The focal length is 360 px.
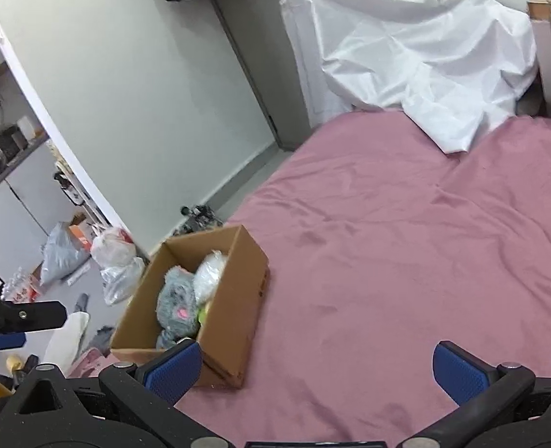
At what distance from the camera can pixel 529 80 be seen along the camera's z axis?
0.60 m

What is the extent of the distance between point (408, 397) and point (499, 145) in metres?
0.45

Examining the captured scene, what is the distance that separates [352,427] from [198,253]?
34.7cm

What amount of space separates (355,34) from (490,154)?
528 mm

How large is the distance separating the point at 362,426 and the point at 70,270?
7.164 feet

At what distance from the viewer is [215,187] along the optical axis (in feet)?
5.85

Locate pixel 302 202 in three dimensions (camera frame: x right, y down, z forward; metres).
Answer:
(0.047, -0.038, 0.630)

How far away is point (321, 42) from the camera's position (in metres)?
0.81

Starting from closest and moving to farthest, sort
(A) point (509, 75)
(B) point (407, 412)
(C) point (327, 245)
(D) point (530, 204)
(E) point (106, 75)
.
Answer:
1. (B) point (407, 412)
2. (D) point (530, 204)
3. (C) point (327, 245)
4. (A) point (509, 75)
5. (E) point (106, 75)

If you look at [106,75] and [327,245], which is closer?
[327,245]

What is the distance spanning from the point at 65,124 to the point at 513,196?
1.47m

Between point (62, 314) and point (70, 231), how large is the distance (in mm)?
1942

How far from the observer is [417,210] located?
19.38 inches

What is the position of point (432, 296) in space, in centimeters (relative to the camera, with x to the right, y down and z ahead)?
(17.4, 7.9, 36.9)

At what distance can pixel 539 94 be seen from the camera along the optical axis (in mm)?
646

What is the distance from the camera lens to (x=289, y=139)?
6.316ft

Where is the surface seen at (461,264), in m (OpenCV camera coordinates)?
(0.216, 0.044, 0.379)

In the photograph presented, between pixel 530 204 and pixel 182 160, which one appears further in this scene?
pixel 182 160

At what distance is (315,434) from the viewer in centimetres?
31.2

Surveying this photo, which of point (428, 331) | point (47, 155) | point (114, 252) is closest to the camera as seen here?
point (428, 331)

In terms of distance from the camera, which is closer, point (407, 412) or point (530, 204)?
point (407, 412)

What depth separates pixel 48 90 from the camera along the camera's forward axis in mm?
1146

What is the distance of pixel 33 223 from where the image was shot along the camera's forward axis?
2.18m
